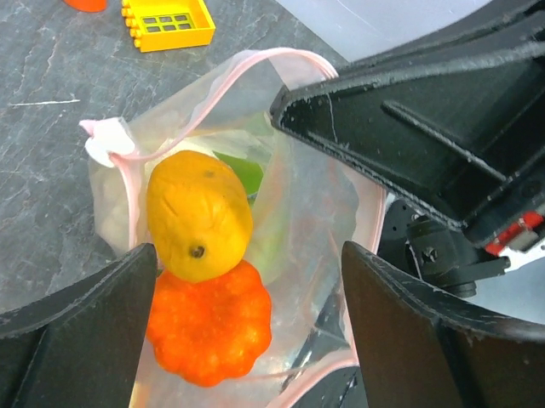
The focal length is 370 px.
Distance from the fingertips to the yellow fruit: 3.5 centimeters.
